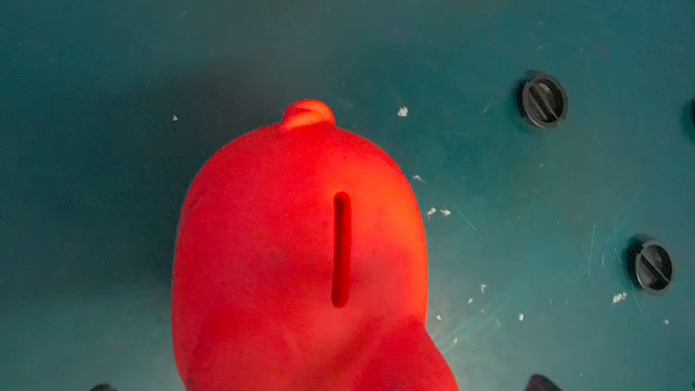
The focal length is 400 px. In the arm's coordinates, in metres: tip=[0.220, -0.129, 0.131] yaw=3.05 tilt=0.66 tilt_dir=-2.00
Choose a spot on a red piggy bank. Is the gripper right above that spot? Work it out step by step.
Red piggy bank: at (305, 348)
Going straight down, the gripper lands at: (301, 343)
Gap right in the picture ≈ 0.001 m
Gap up in the picture ≈ -0.001 m
Picture right, in the arm's axes = (cos(yaw), sin(yaw)) = (cos(3.05), sin(3.05)) = (-0.996, 0.091)
Picture up, in the arm's axes = (-sin(yaw), cos(yaw)) = (-0.091, -0.996)
Move = gap right × picture right + gap up × picture up = 0.001 × (-0.996, 0.091) + (-0.001) × (-0.091, -0.996) = (-0.001, 0.001) m
Goal = tip + move = (0.220, -0.129) + (-0.001, 0.001) = (0.219, -0.128) m
Distance to move = √((-0.001)² + 0.001²) = 0.001 m
Lined up (within 0.02 m)? 0.001 < 0.02, so yes
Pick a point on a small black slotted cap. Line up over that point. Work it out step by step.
Small black slotted cap: at (543, 103)
Going straight down, the gripper lands at: (301, 343)
Gap right in the picture ≈ 0.181 m
Gap up in the picture ≈ 0.098 m
Picture right, in the arm's axes = (cos(yaw), sin(yaw)) = (cos(3.05), sin(3.05)) = (-0.996, 0.091)
Picture up, in the arm's axes = (-sin(yaw), cos(yaw)) = (-0.091, -0.996)
Move = gap right × picture right + gap up × picture up = 0.181 × (-0.996, 0.091) + 0.098 × (-0.091, -0.996) = (-0.189, -0.081) m
Goal = tip + move = (0.220, -0.129) + (-0.189, -0.081) = (0.031, -0.210) m
Distance to move = √((-0.189)² + (-0.081)²) = 0.206 m
Lined up already (within 0.02 m)? 0.206 ≥ 0.02, so no
